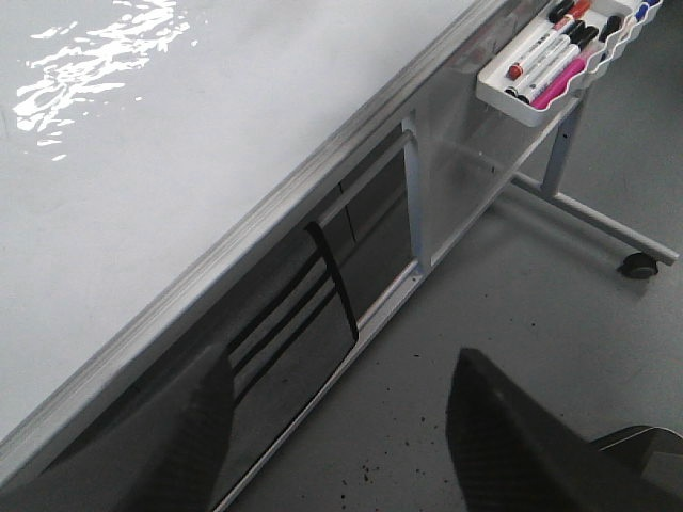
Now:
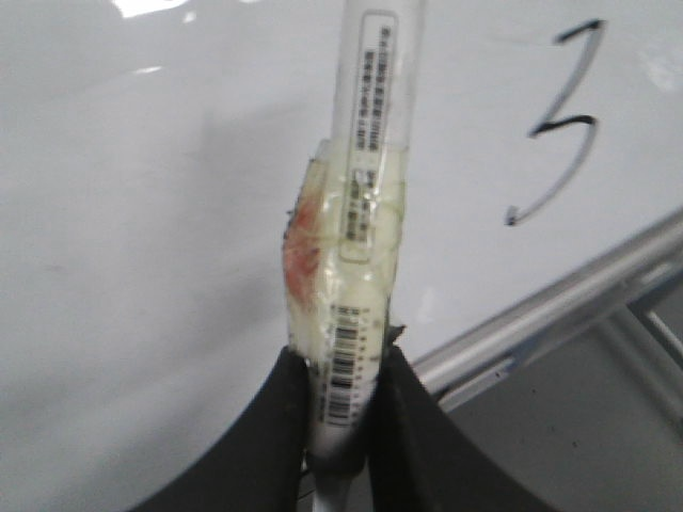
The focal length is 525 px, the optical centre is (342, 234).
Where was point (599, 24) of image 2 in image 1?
out of view
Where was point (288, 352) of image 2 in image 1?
on the gripper
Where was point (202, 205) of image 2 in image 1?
[14, 169]
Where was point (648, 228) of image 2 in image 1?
[368, 101]
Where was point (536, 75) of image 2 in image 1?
[216, 24]
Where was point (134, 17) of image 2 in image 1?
out of view
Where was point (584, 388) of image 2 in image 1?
[529, 277]
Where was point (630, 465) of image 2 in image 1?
[588, 325]
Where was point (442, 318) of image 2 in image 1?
[233, 202]
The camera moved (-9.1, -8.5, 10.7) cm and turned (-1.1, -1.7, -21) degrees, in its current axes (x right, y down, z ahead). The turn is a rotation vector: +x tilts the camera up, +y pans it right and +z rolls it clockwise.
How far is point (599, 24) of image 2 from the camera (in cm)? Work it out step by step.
Same point in image 1: out of view, so can't triangulate
Estimated depth ≈ 21.3 cm
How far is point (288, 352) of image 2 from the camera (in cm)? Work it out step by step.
Same point in image 1: it moves with the camera, so can't triangulate
Estimated depth ≈ 10.6 cm
